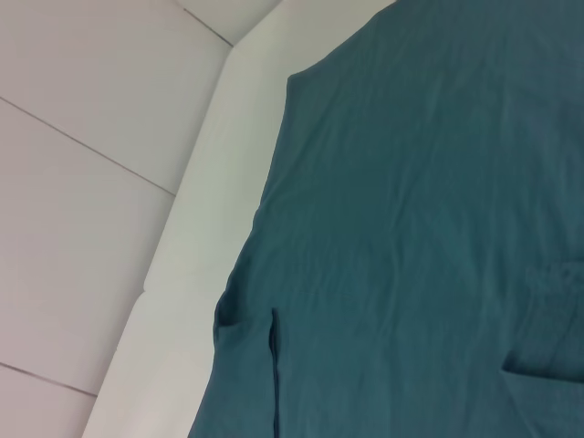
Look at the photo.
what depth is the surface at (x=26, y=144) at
89.9 cm.
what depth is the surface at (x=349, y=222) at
54.5 cm.
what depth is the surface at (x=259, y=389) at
53.0 cm.
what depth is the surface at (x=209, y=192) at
90.3 cm.
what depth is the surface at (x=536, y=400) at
31.4 cm.
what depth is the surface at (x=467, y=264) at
40.1 cm.
